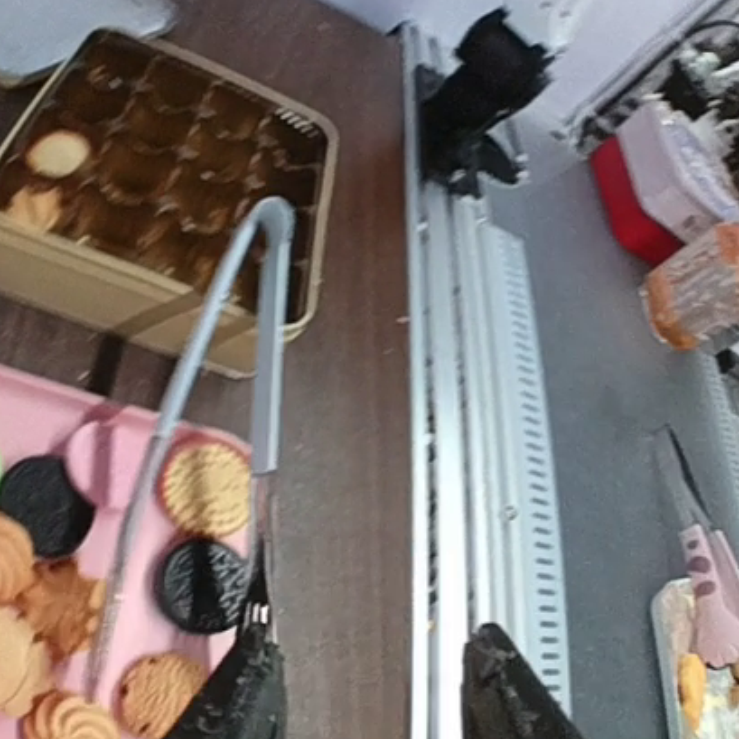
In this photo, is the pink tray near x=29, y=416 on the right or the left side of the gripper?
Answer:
Left.
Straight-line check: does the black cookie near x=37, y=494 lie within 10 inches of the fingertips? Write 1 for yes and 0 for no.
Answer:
1
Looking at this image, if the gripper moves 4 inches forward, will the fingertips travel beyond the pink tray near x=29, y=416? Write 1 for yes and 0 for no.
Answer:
0
